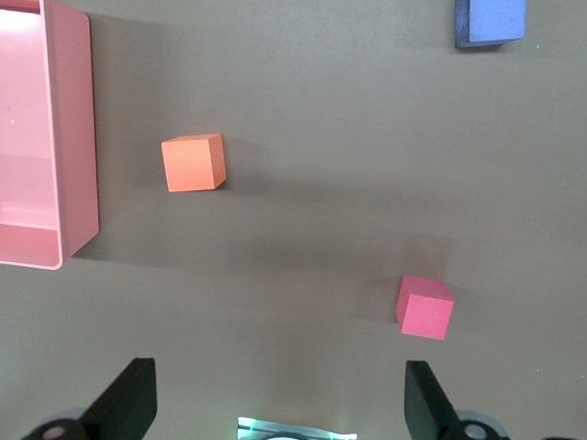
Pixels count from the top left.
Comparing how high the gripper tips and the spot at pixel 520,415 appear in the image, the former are higher.
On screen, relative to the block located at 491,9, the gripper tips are lower.
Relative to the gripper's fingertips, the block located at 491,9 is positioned 20.5 cm right, 25.0 cm up and 30.7 cm forward.
